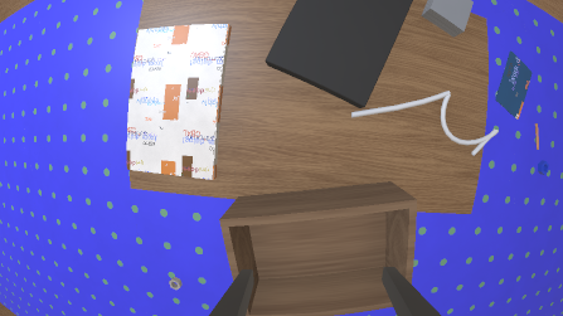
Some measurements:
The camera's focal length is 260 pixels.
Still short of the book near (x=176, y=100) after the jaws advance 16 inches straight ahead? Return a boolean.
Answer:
false
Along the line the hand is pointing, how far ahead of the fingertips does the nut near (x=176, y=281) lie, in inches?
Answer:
approximately 6.4 inches
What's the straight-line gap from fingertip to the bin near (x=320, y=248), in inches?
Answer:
approximately 7.1 inches
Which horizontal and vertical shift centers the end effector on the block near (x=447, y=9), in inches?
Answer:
6.3 inches to the right / 8.8 inches up
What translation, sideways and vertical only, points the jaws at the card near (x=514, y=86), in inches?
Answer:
11.4 inches to the right / 5.9 inches up
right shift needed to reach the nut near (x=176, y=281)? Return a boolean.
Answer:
false
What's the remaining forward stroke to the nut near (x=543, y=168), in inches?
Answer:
approximately 6.6 inches
